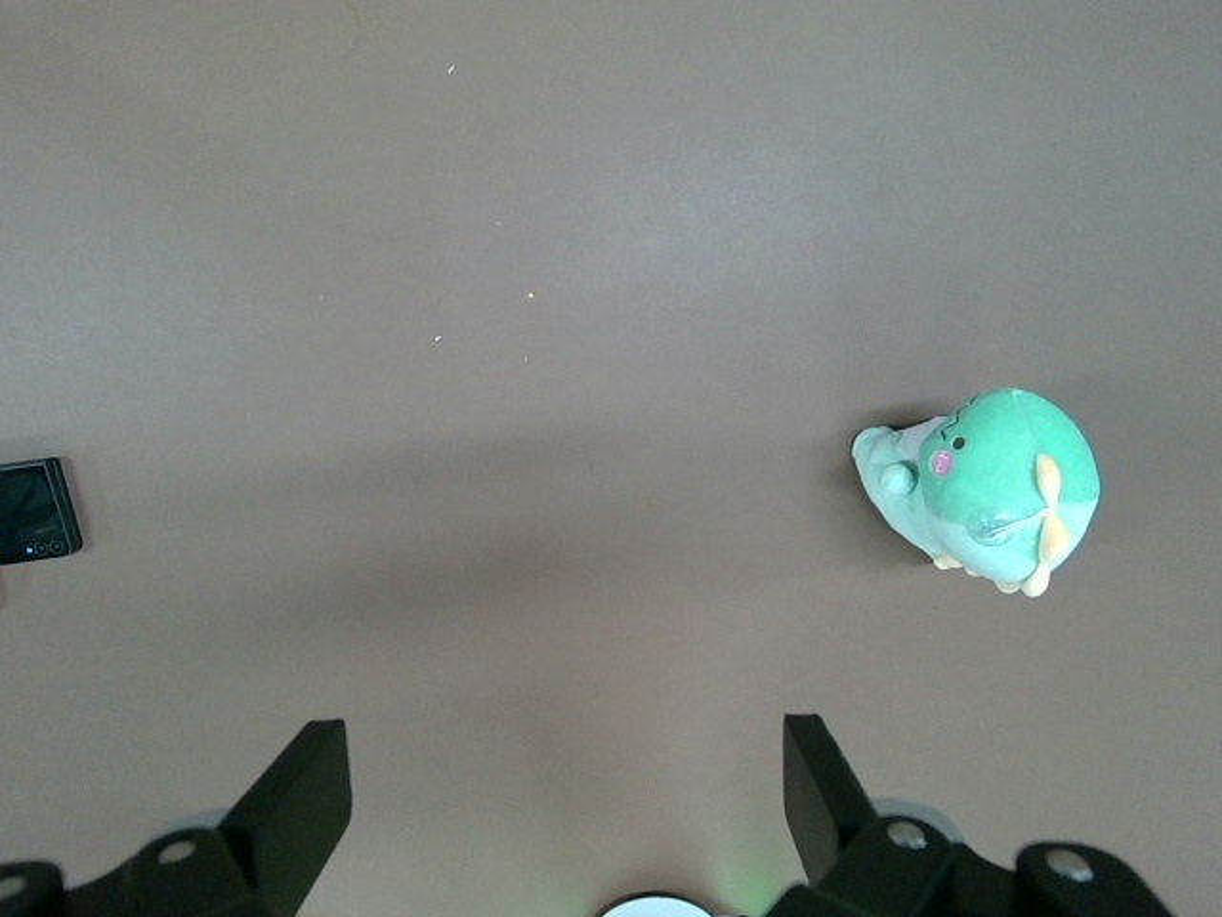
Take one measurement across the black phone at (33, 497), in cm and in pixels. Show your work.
Actual span ≈ 8.4 cm
Opposite edges: (29, 461), (42, 559)
Apparent span = sqrt((42 - 29)^2 + (559 - 461)^2) = 99 px
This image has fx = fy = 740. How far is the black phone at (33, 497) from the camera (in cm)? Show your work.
Distance from the camera = focal length * actual span / apparent span = 740 * 8.4 / 99 = 62.8 cm
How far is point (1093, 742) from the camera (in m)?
0.668
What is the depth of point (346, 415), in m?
0.611
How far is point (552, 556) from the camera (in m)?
0.634
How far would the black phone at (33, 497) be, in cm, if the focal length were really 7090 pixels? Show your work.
Distance from the camera = focal length * actual span / apparent span = 7090 * 8.4 / 99 = 601.6 cm
